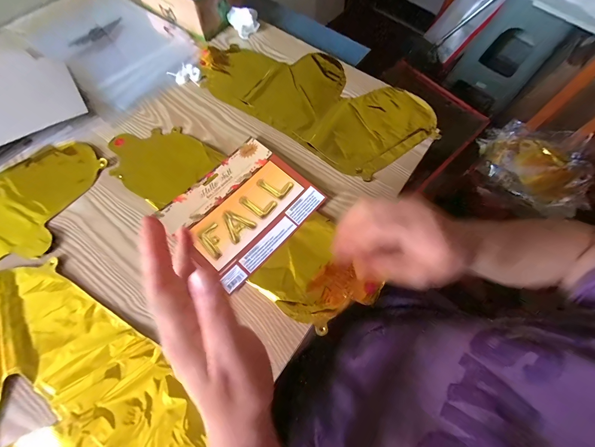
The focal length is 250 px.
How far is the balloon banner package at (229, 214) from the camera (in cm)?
36.8
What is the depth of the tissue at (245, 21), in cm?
50.8
